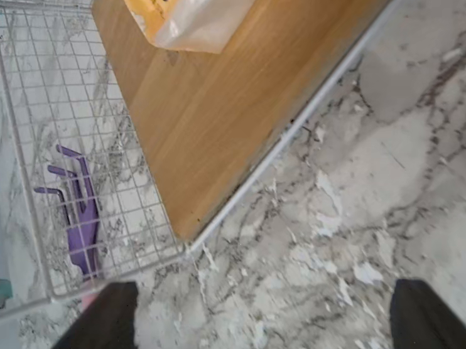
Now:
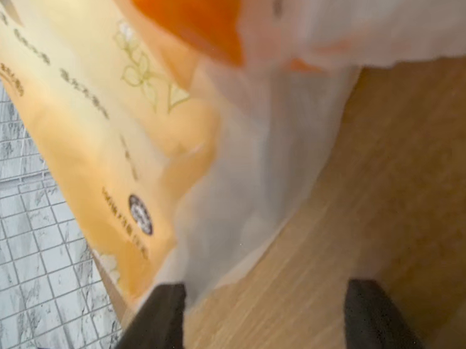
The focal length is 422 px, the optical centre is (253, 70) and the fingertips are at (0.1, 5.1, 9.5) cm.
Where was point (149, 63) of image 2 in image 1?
out of view
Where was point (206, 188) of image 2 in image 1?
out of view
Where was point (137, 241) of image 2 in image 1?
[157, 8]
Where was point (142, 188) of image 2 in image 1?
out of view
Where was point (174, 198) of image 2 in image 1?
out of view
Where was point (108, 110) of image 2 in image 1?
out of view
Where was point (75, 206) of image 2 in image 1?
out of view
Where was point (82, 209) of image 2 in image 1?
out of view
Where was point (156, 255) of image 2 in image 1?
[168, 12]
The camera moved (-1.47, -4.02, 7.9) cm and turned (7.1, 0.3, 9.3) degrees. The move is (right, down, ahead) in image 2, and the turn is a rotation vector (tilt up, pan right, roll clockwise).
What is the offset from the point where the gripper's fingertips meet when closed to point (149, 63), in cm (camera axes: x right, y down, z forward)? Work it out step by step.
Match in image 1: out of view, so can't triangulate
Depth by eye ~ 9.7 cm
Right of the camera = (x - centre x) * depth / focal length = (149 - 253) * 9.7 / 422 = -2.4 cm
Down from the camera = (y - centre y) * depth / focal length = (63 - 70) * 9.7 / 422 = -0.2 cm
From the fingertips = (right, down, depth) - fingertips = (-2.4, -0.2, 9.7) - (0.1, 5.1, 9.5) = (-2.5, -5.3, 0.2) cm
Would closing now pinch that exact spot? no
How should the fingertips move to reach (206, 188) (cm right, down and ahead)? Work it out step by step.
Match in image 1: out of view, so can't triangulate
Depth by eye ~ 8.8 cm
Right of the camera ~ -1.0 cm
Down from the camera ~ 2.3 cm
From the fingertips = (right, down, depth) - fingertips = (-1.0, 2.3, 8.8) - (0.1, 5.1, 9.5) = (-1.1, -2.8, -0.7) cm
Would closing now pinch that exact spot? no
